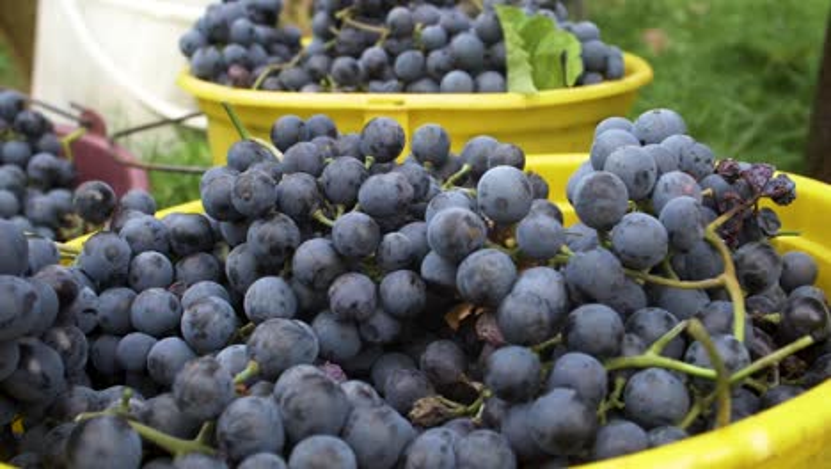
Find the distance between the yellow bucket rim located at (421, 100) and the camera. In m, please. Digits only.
1.2
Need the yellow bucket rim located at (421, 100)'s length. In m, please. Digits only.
0.4
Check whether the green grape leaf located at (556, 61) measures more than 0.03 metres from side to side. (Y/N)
Y.
